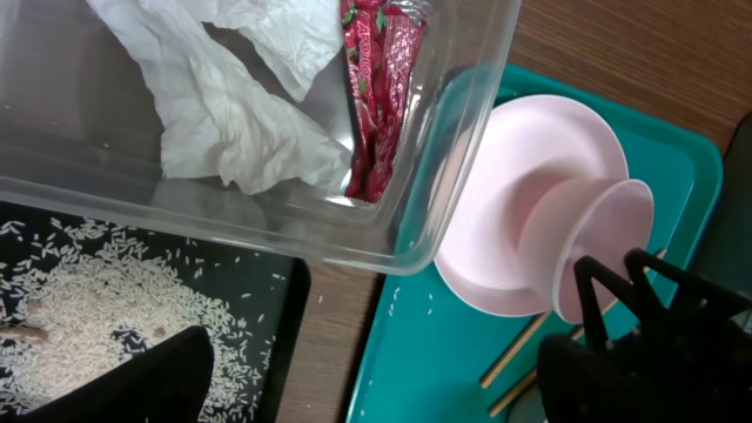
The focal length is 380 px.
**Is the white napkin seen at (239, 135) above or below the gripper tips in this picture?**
above

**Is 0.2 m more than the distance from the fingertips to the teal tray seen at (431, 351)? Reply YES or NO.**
NO

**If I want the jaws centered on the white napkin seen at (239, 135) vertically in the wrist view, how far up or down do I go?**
0.010 m up

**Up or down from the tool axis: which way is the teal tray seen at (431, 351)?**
down

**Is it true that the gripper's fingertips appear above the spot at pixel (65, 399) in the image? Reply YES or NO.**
YES

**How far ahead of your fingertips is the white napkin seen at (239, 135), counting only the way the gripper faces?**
0.166 m

